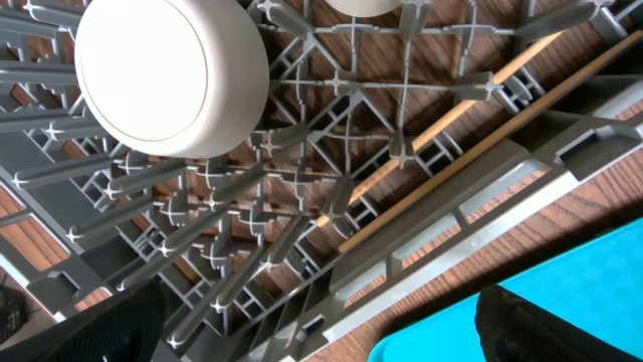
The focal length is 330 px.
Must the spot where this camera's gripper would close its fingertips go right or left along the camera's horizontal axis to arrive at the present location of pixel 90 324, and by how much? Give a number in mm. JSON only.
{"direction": "left", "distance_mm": 47}

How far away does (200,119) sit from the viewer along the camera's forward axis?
185 millimetres

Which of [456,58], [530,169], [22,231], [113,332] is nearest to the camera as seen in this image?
[113,332]

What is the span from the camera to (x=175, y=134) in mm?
189

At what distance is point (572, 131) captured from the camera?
0.568 ft

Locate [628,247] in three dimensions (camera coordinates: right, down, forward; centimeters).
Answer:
(23.7, 5.2, 25.1)

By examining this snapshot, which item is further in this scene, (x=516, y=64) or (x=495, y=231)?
(x=516, y=64)

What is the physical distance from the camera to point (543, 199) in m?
0.156

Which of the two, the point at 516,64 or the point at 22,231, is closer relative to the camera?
the point at 516,64

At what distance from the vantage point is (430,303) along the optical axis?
0.295 m

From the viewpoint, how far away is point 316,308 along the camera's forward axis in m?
0.241

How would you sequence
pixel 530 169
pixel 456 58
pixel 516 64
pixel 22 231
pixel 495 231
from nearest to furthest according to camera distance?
pixel 495 231
pixel 530 169
pixel 516 64
pixel 456 58
pixel 22 231

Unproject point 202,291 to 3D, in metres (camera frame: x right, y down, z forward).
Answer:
(-0.120, 0.109, 0.322)

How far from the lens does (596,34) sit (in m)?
0.212

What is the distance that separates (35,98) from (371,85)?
0.937ft

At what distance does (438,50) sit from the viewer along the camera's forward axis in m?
0.232

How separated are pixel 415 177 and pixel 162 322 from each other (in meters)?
0.209

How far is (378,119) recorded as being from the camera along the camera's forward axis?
9.86 inches

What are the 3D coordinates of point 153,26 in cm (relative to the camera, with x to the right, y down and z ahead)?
(-9.2, -8.3, 17.4)

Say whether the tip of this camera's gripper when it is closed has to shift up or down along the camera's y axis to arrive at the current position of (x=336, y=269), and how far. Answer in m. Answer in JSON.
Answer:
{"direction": "down", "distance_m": 0.039}

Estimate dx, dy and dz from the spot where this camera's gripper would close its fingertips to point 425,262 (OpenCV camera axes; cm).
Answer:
(5.6, 1.0, 8.1)

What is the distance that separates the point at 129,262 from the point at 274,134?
222 millimetres

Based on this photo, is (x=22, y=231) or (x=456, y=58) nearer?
(x=456, y=58)

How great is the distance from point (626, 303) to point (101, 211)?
46.4 cm

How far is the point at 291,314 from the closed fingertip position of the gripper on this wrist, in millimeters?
197

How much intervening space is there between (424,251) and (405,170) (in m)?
0.076

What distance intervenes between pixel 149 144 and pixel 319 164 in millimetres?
127
